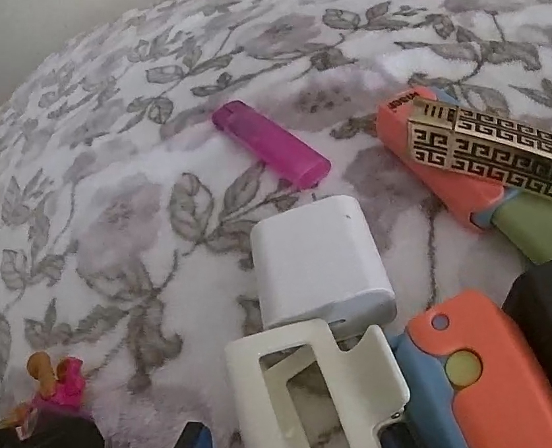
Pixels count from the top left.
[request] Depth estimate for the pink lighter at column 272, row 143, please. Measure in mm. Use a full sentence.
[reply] The pink lighter at column 272, row 143 has a depth from the camera of 196 mm.
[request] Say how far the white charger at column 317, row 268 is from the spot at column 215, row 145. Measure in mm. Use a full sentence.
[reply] The spot at column 215, row 145 lies at a distance from the white charger at column 317, row 268 of about 122 mm.
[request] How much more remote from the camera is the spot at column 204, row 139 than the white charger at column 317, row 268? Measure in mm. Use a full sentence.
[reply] The spot at column 204, row 139 is more remote from the camera than the white charger at column 317, row 268 by 103 mm.
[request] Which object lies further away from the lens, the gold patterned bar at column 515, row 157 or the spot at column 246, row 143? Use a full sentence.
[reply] Between the gold patterned bar at column 515, row 157 and the spot at column 246, row 143, the greater distance from the camera belongs to the spot at column 246, row 143.
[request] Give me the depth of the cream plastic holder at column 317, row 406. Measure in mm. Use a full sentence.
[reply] Measured from the camera, the cream plastic holder at column 317, row 406 is 122 mm away.
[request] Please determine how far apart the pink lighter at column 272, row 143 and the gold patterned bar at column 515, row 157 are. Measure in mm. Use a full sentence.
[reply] Measured point to point, the pink lighter at column 272, row 143 and the gold patterned bar at column 515, row 157 are 113 mm apart.
